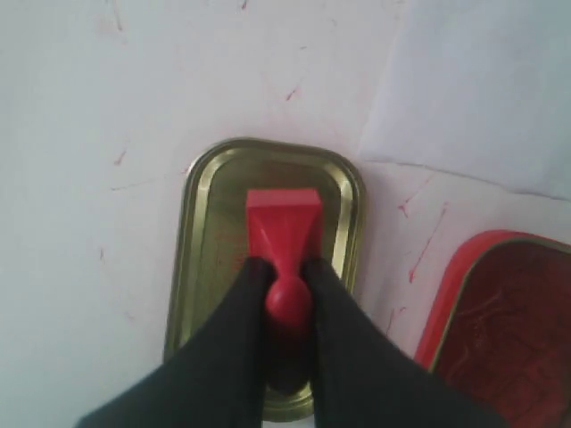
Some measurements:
Depth reading at the red stamp seen at (284, 227)? Report lengths in millimetres. 115mm
Tell me the distance from the viewpoint to the white paper seen at (482, 94). Report lengths in millimetres. 204mm
what is distance between the red stamp seen at (284, 227) and the white paper seen at (482, 94)
Report lengths in millimetres. 139mm
